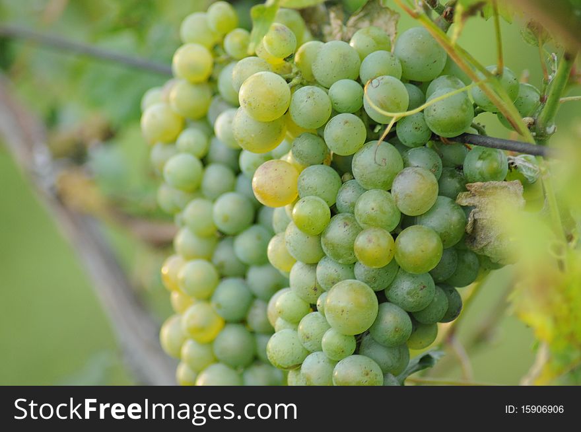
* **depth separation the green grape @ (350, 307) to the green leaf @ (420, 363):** 0.041 m.
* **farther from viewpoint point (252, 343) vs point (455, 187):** Point (252, 343).
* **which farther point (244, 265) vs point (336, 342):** Point (244, 265).
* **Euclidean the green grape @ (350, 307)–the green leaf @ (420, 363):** 0.053 m.
